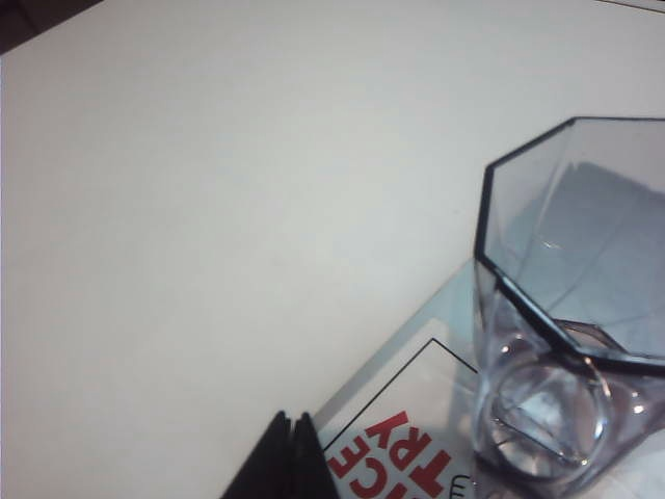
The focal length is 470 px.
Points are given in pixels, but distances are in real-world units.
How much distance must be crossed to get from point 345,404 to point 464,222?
0.135 m

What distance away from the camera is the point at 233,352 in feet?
0.844

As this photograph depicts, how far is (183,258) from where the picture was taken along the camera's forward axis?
1.012ft

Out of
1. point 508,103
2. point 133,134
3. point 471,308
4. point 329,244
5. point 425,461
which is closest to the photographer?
point 425,461

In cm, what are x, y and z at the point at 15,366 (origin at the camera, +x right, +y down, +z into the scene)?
(-19.1, 7.0, 27.9)

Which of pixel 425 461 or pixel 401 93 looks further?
pixel 401 93

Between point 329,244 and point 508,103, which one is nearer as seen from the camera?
point 329,244

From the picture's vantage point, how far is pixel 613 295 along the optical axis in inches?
8.44

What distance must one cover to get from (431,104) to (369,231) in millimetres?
130

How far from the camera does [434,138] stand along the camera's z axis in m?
0.335

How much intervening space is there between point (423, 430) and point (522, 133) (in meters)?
0.218

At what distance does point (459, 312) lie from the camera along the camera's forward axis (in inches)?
8.80

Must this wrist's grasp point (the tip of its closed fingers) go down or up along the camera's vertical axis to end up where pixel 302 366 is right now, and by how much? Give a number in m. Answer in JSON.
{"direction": "down", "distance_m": 0.024}

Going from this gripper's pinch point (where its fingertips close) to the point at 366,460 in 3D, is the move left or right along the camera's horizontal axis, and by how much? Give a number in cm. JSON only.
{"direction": "right", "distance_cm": 2.0}

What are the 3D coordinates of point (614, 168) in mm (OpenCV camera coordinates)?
(151, -43, 260)

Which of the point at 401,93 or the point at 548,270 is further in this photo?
the point at 401,93

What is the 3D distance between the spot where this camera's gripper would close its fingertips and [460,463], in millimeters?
114

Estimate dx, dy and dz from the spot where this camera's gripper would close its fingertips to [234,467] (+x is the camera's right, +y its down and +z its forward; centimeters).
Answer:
(-3.9, 6.4, 12.4)

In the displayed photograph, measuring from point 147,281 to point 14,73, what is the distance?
15.96 inches

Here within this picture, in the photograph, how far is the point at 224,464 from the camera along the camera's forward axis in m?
0.221

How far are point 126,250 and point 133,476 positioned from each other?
15.3 cm

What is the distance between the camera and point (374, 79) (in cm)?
39.5

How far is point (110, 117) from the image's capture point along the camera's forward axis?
1.427 feet

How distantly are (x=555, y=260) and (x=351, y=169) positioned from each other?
0.151 metres

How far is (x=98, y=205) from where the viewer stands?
35.9cm

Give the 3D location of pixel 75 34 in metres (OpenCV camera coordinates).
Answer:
(-0.317, -0.257, 0.570)

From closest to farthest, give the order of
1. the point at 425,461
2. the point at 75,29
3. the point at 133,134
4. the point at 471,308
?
the point at 425,461 < the point at 471,308 < the point at 133,134 < the point at 75,29
